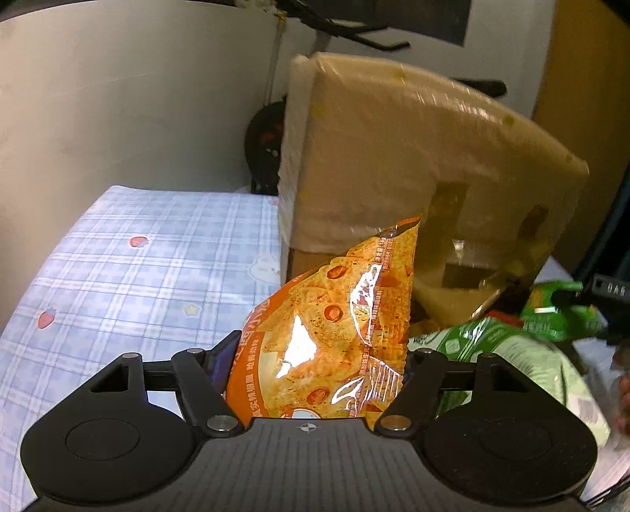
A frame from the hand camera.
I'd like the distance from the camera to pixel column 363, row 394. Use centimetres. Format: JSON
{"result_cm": 9.3}
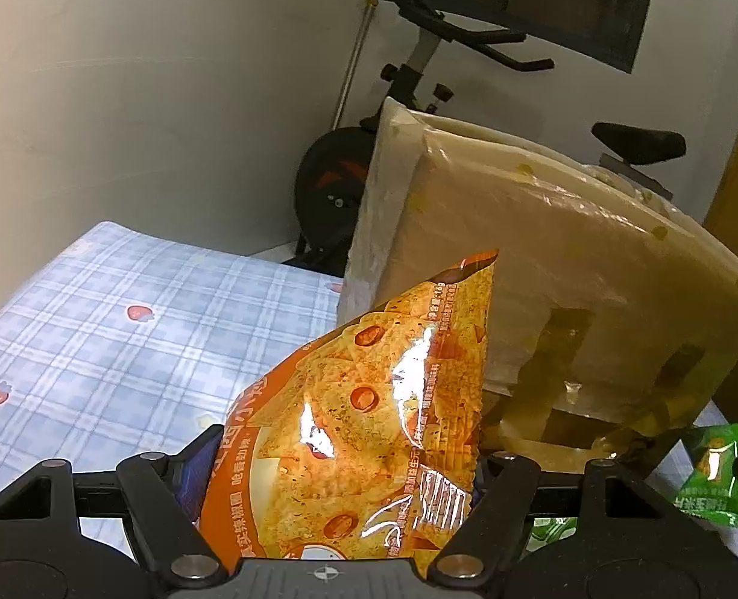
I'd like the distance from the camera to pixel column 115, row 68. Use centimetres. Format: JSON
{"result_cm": 86.4}
